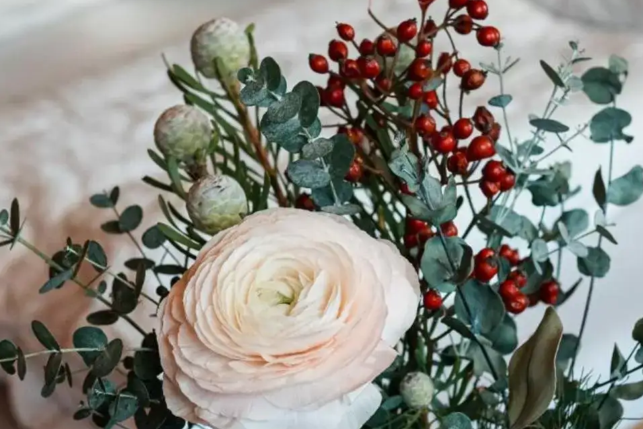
Input: Tell me how far into the scene the eucalyptus leaf at (533, 374) sits, measured from the camera. Tell me briefly.
Output: 824 millimetres, roughly.
Input: What is the distance between the camera and the red berry cluster? Tell me briefly.
Output: Somewhere near 832 millimetres.
Input: From the viewpoint of this shot, is the pale pink ranunculus flower under 960 millimetres away?
Output: Yes
Input: What is the Euclidean distance between the eucalyptus leaf at (533, 374) and the pale pink ranunculus flower at (285, 333)? Tell me briefly.
Output: About 125 millimetres.
Input: What's the distance between the red berry cluster at (423, 113) and the spot at pixel (338, 259)? Tell me briefly.
Output: It's about 97 millimetres.
Input: Find the distance between the spot at pixel (338, 259) and the camera. Tell me briefly.
Output: Roughly 761 millimetres.
